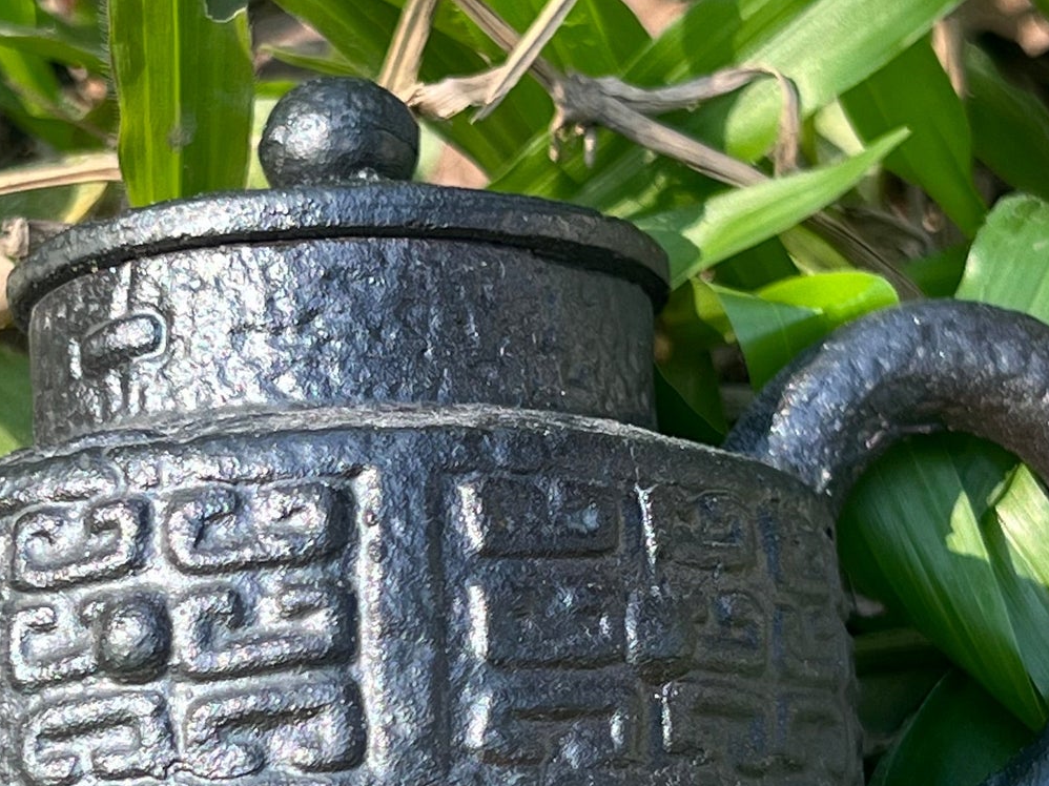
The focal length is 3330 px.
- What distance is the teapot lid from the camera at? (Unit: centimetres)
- around 23.7cm
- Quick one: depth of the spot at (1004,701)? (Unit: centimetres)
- around 26.1cm
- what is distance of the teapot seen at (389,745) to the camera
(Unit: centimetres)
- around 22.1cm
